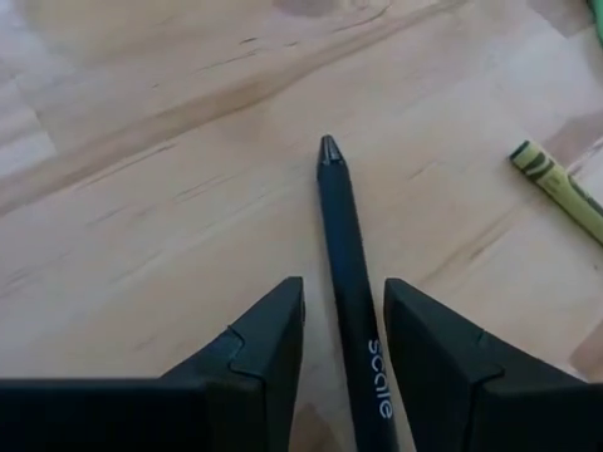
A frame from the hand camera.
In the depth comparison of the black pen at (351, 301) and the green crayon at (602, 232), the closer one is the black pen.
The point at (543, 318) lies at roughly 12.4 cm from the camera.
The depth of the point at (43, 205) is 11.1 cm.
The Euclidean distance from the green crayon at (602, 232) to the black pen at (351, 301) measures 9.7 cm.
